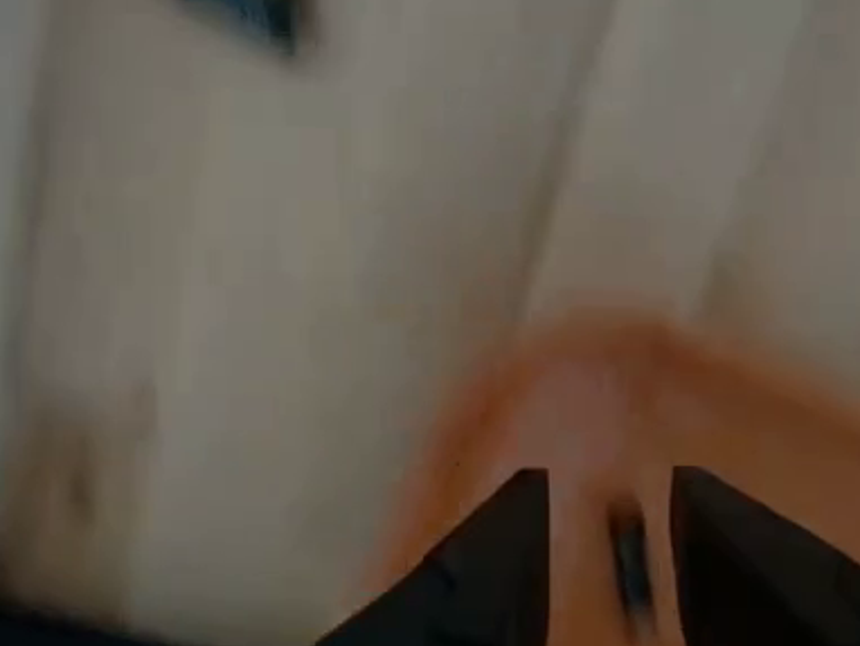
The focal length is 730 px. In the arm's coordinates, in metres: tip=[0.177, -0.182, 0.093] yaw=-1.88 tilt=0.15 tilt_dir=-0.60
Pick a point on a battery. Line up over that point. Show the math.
Battery: pixel (633, 568)
Going straight down, the gripper lands at: (558, 371)
Gap right in the picture ≈ 0.023 m
Gap up in the picture ≈ -0.062 m
Picture right, in the arm's axes = (cos(yaw), sin(yaw)) = (cos(-1.88), sin(-1.88)) = (-0.304, -0.953)
Picture up, in the arm's axes = (-sin(yaw), cos(yaw)) = (0.953, -0.304)
Move = gap right * picture right + gap up * picture up = 0.023 * (-0.304, -0.953) + (-0.062) * (0.953, -0.304) = (-0.066, -0.003) m
Target = tip + move = (0.177, -0.182) + (-0.066, -0.003) = (0.111, -0.185) m
Distance to move = sqrt((-0.066)^2 + (-0.003)^2) = 0.066 m
Lined up before the move (within 0.02 m)? 0.066 >= 0.02, so no
